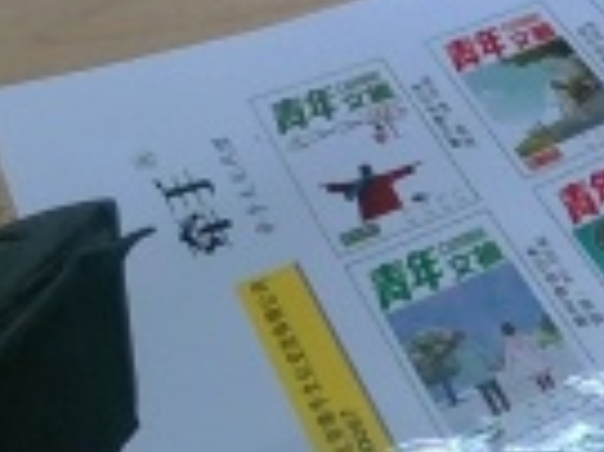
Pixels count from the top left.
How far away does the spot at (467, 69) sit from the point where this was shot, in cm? Approx. 16.9cm
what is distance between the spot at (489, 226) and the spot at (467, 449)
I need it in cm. Approx. 3.7cm
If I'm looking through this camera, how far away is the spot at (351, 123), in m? Approx. 0.164m
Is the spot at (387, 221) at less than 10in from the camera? Yes
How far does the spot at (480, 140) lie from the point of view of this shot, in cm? Approx. 16.0cm
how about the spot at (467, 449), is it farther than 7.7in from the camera No
